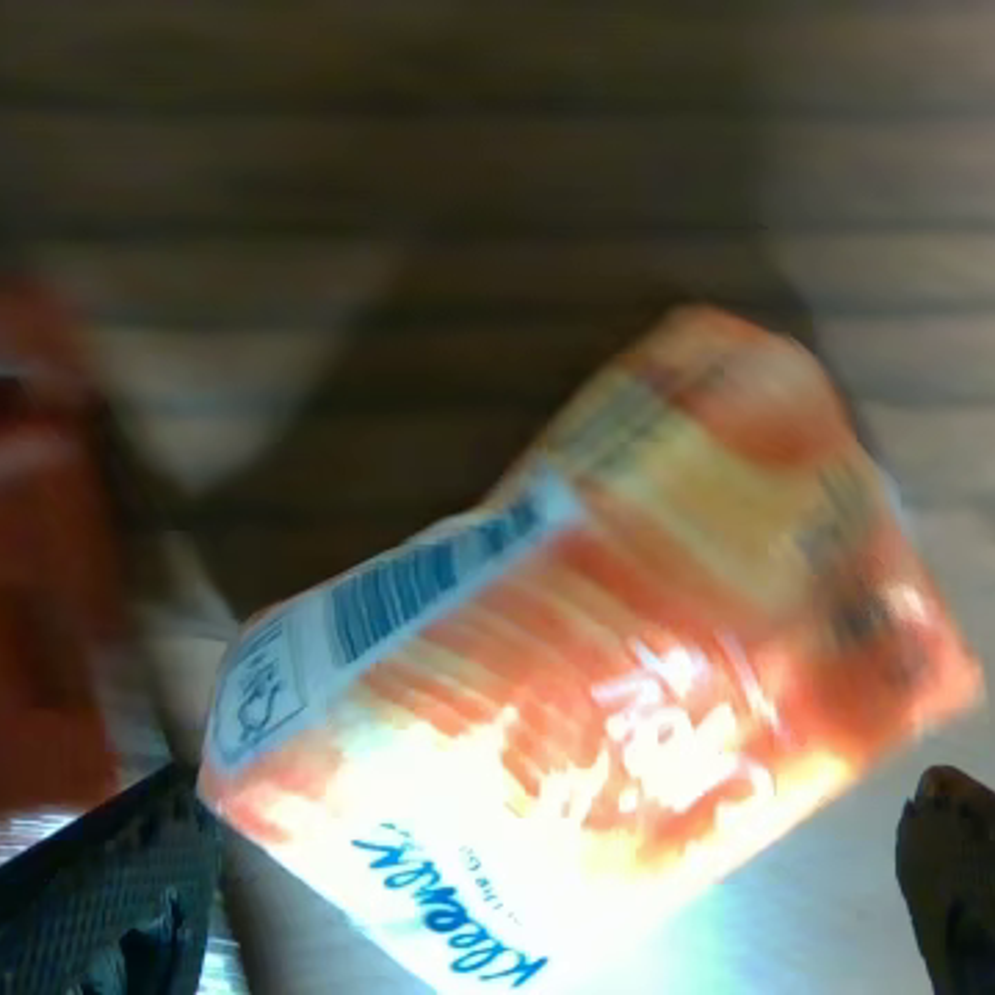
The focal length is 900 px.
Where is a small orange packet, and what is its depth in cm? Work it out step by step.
Position in the image: (562, 703)
Opposite edges: (297, 872), (876, 471)
Apparent size = √((876 − 297)² + (872 − 471)²) = 704 px
Real size ≈ 7.1 cm
Depth = focal length × real size ÷ apparent size = 900 × 7.1 ÷ 704 = 9.1 cm
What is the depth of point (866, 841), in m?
0.15
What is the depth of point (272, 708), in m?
0.08
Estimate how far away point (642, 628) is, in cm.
8.5
